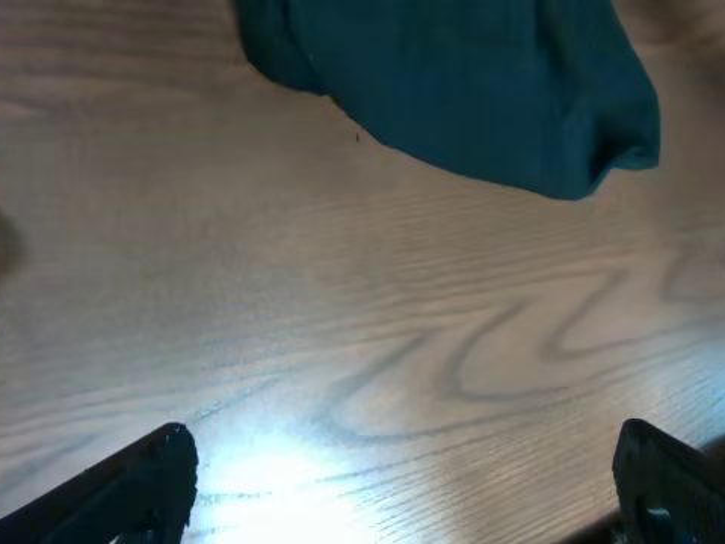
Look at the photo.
(1) From what the wrist cam shows, up or down to be dead-on the black garment near (x=499, y=88)?
Solution: up
(2) From the jaws, how far left or right is the black garment near (x=499, y=88)? Report lengths in centimetres. Round it.
Solution: right: 8cm
(3) tcp to the black garment near (x=499, y=88) along the approach axis, how far
Report lengths in centimetres. Round it.
Solution: 31cm
